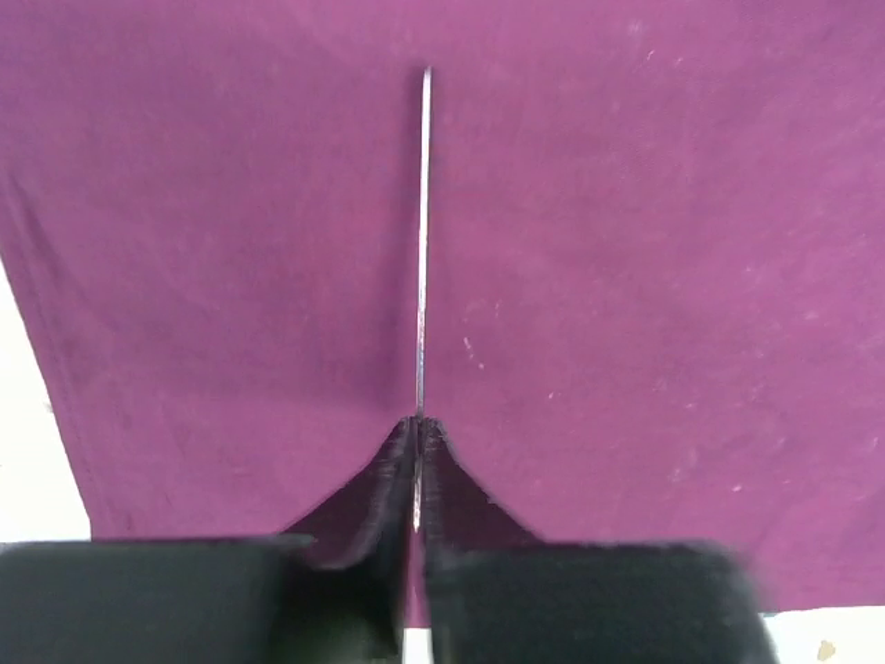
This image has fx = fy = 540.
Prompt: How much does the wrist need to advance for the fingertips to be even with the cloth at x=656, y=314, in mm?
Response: 38 mm

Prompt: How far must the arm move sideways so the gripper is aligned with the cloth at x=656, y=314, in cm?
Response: right by 7.4 cm

